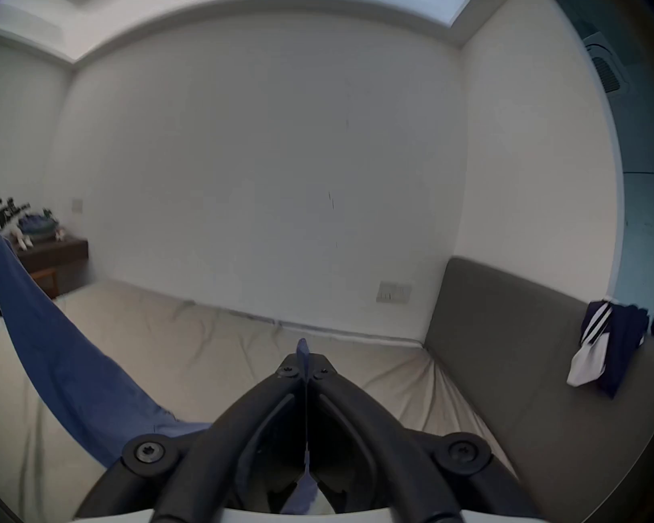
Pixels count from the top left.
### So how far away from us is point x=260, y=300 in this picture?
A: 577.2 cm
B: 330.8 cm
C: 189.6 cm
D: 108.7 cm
D

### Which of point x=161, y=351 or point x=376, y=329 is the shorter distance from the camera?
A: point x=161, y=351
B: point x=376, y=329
A

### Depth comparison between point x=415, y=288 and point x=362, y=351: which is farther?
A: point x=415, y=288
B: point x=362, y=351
A

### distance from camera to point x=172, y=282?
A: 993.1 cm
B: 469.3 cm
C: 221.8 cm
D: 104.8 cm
D

